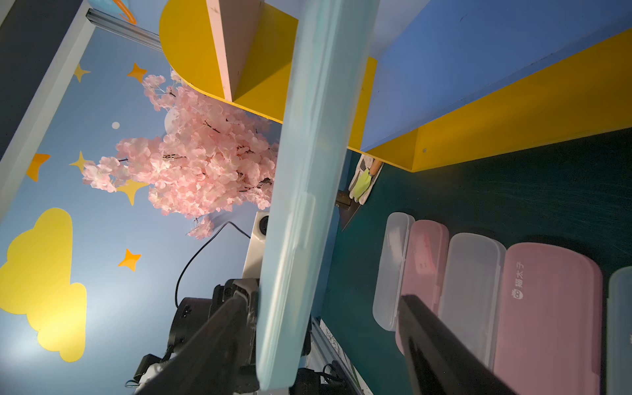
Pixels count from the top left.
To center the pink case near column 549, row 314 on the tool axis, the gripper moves 23.1 centimetres to the right and 12.2 centimetres down.
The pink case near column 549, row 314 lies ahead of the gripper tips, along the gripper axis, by 8.6 centimetres.
